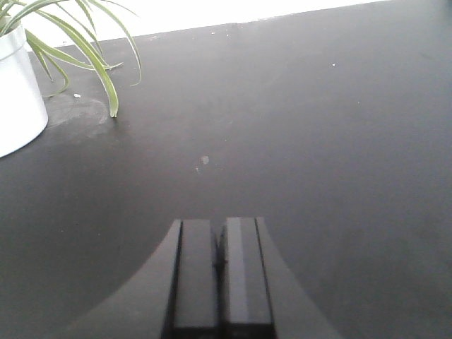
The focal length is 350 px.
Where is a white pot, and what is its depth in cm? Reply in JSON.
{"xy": [24, 118], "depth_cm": 43.5}
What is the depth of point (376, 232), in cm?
26.7
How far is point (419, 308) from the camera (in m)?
0.22
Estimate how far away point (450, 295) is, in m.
0.22
